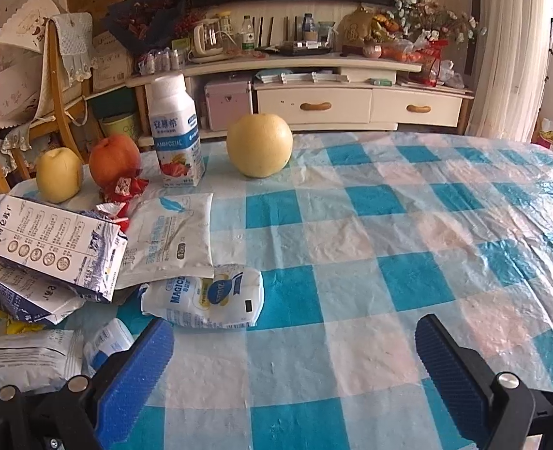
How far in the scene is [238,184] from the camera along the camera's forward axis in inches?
13.70

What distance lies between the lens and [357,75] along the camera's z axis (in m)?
1.272

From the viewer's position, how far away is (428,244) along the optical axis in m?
0.251

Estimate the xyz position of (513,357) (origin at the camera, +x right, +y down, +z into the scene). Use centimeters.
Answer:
(17.4, 9.7, 15.2)

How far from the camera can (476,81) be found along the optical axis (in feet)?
3.990

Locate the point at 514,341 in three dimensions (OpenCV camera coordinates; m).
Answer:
(0.181, 0.089, 0.161)

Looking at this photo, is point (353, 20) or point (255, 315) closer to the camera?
point (255, 315)

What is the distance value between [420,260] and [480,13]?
1.732 meters

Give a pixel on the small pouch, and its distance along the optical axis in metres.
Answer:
(207, 298), 0.205 metres

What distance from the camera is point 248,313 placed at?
0.193 m

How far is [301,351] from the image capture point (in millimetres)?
184

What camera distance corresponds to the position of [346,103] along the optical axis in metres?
1.315

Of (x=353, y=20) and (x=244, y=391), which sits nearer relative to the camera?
(x=244, y=391)

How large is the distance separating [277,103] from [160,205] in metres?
1.163

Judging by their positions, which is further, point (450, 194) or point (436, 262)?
point (450, 194)

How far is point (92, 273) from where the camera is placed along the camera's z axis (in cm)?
17.3

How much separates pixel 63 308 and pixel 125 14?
5.102 feet

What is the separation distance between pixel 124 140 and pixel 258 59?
3.574ft
